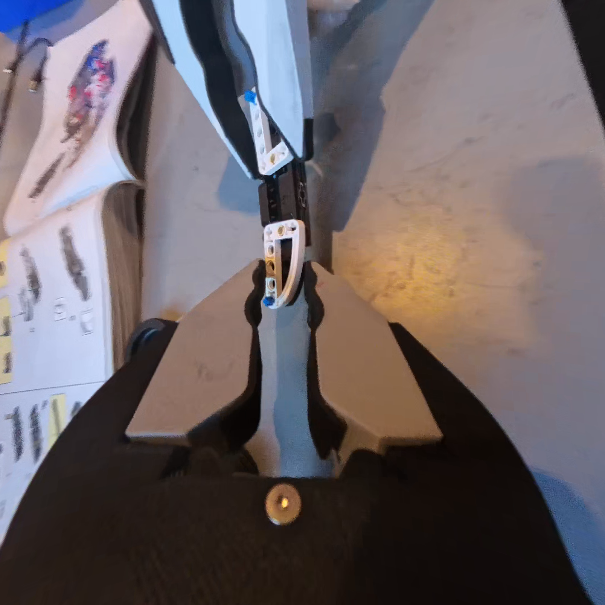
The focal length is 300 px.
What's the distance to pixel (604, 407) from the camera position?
111 mm
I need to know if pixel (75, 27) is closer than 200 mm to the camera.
no
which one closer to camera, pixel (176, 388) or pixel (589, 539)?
pixel (176, 388)
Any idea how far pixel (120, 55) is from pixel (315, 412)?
397 mm
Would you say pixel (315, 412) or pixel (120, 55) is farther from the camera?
pixel (120, 55)
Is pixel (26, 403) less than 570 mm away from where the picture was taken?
yes
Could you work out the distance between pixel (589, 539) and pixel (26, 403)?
336 mm
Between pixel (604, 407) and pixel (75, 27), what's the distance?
606 mm
